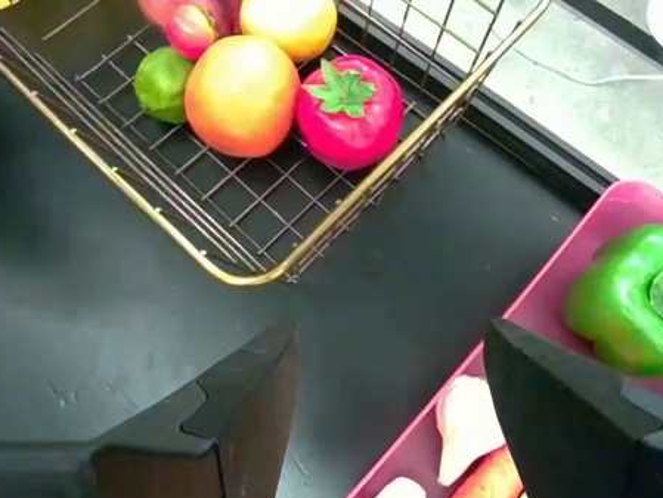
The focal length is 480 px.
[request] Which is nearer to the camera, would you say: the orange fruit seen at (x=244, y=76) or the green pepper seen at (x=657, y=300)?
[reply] the green pepper
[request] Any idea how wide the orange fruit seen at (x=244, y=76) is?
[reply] 6.7 cm
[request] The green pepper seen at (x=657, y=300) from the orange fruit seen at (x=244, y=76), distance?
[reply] 25.6 cm
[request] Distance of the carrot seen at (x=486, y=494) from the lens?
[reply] 25.7 cm
